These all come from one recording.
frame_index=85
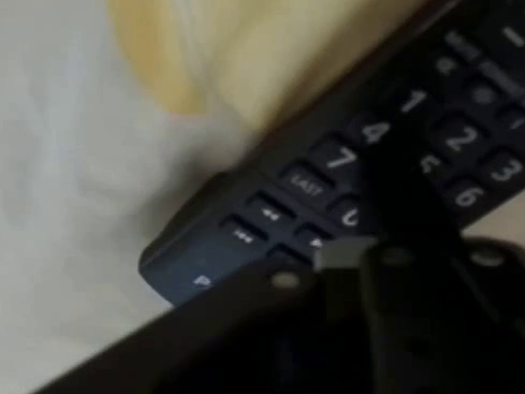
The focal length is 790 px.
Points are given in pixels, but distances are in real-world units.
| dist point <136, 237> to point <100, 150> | 2.8 cm |
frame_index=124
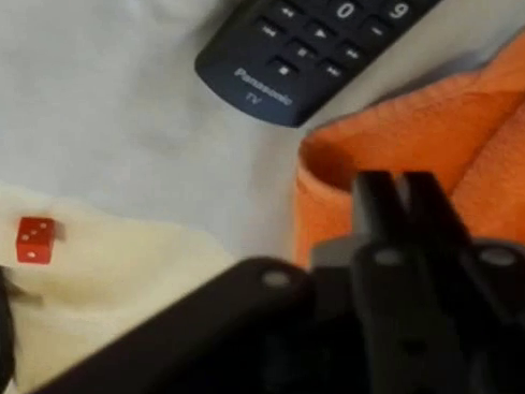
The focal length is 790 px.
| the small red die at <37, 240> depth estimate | 35.7 cm |
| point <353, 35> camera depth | 27.2 cm |
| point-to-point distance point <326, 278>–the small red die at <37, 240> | 25.1 cm |
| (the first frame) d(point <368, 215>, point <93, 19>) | 8.2 cm |
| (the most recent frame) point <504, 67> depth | 26.6 cm |
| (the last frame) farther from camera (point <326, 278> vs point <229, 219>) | point <229, 219> |
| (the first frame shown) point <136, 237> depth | 21.9 cm |
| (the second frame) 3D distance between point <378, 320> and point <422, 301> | 1.1 cm |
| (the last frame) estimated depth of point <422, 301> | 11.3 cm |
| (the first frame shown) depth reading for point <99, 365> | 10.2 cm |
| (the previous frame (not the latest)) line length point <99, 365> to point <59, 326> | 15.2 cm |
